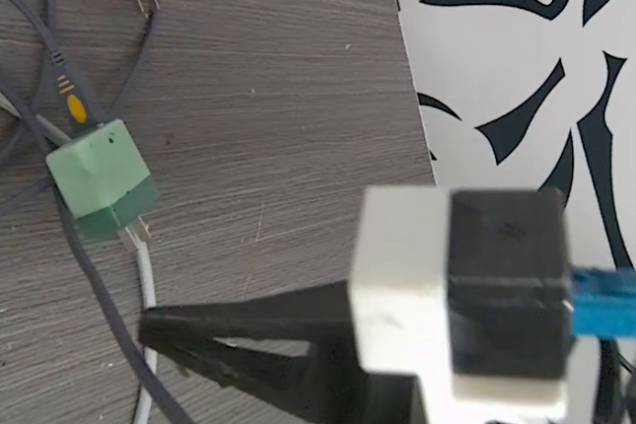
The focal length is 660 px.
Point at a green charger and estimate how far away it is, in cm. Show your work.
Location: (101, 174)
Opposite edges: (80, 135), (127, 225)
Span in the image = √((127 - 80)² + (225 - 135)²) = 102 px
Physical span ≈ 5.3 cm
Depth = focal length × physical span / span in the image = 660 × 5.3 / 102 = 34.3 cm
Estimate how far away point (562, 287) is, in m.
0.121
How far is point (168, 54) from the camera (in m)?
0.440
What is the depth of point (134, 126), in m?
0.407
